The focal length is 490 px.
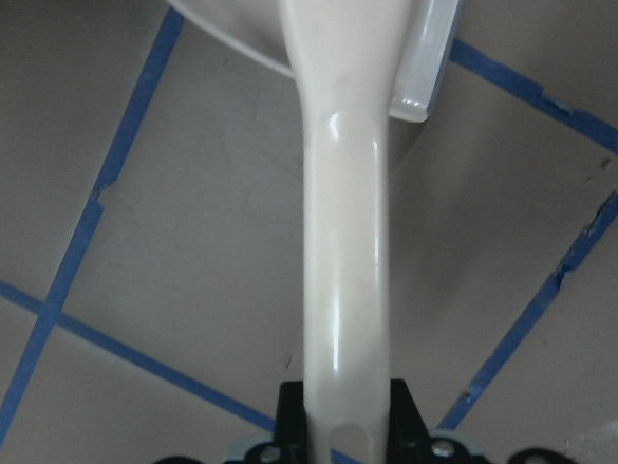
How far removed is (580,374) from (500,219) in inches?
4.37

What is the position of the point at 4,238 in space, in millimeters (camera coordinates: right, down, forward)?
(-182, 4, 290)

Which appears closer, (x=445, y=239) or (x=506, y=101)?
(x=506, y=101)

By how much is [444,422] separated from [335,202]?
225mm

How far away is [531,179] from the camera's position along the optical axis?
0.265m

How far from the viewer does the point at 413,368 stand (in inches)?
11.75

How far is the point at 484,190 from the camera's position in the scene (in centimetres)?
26.8

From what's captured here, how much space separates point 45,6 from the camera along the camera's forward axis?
0.256m

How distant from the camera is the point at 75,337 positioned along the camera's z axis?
303 mm

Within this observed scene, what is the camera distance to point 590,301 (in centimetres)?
28.1

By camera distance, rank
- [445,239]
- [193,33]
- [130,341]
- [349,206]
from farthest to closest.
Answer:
[130,341]
[445,239]
[193,33]
[349,206]

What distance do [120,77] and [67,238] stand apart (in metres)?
0.100

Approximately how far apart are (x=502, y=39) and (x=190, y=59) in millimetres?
160

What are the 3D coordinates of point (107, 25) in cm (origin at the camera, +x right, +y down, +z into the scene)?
(-10.6, -10.8, 25.7)

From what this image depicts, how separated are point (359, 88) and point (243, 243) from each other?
0.526 feet

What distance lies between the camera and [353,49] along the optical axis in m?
0.140

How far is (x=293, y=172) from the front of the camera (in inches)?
10.67

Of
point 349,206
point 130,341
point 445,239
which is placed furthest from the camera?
point 130,341

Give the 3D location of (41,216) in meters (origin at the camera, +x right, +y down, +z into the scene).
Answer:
(-0.157, -0.009, 0.286)

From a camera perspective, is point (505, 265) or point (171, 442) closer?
point (505, 265)

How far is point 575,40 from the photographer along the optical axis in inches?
9.71

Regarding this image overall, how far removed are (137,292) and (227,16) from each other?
0.542ft

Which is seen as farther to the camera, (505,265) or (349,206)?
(505,265)
